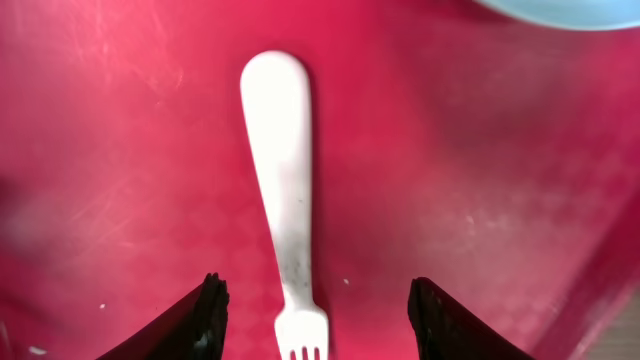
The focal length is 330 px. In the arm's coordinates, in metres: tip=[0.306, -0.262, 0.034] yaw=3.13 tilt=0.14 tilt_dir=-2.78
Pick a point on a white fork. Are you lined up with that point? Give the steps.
White fork: at (280, 190)
Where the gripper would land: (306, 229)
Offset right in the picture ≈ -0.009 m
Offset up in the picture ≈ 0.018 m
Picture right, in the arm's axes = (cos(yaw), sin(yaw)) = (cos(3.13), sin(3.13)) = (-1.000, 0.012)
Picture up, in the arm's axes = (-sin(yaw), cos(yaw)) = (-0.012, -1.000)
Move = offset right × picture right + offset up × picture up = -0.009 × (-1.000, 0.012) + 0.018 × (-0.012, -1.000) = (0.009, -0.018) m
Goal = tip + move = (0.306, -0.262) + (0.009, -0.018) = (0.315, -0.280) m
Length of the move = √(0.009² + (-0.018)²) = 0.02012 m
Lined up (within 0.02 m)? 0.02012 ≥ 0.02, so no
